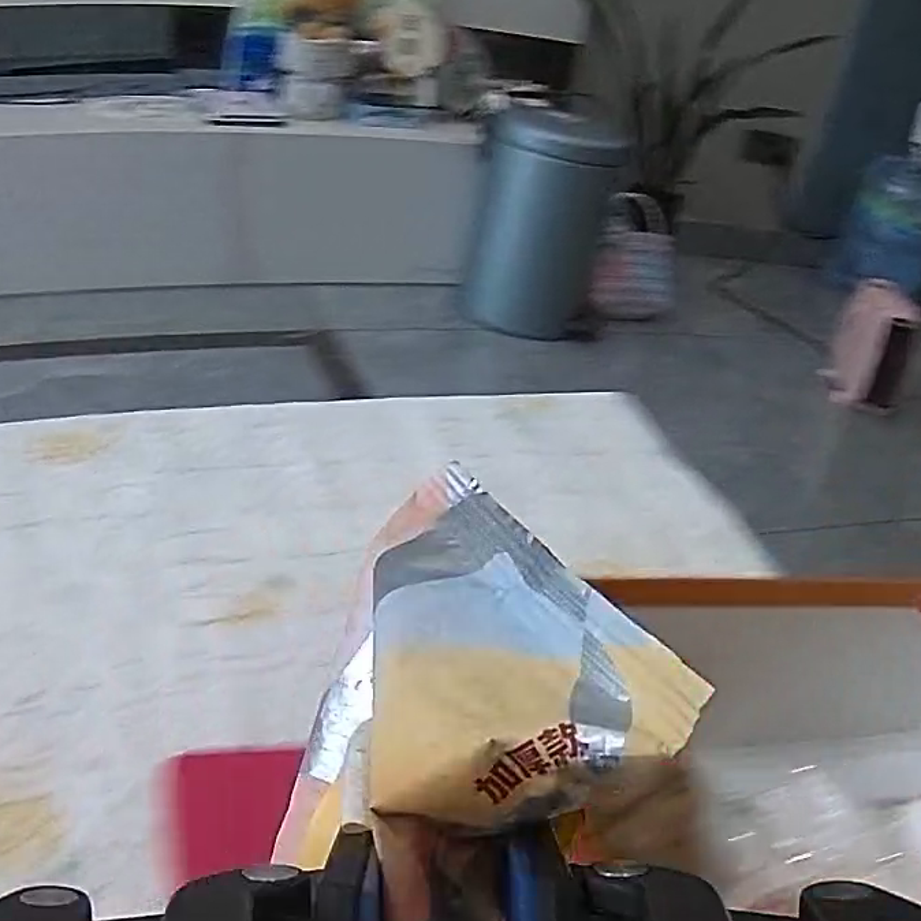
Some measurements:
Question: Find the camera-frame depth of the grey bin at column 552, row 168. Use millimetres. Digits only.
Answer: 1640

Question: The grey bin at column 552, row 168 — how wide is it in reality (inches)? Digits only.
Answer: 8.6

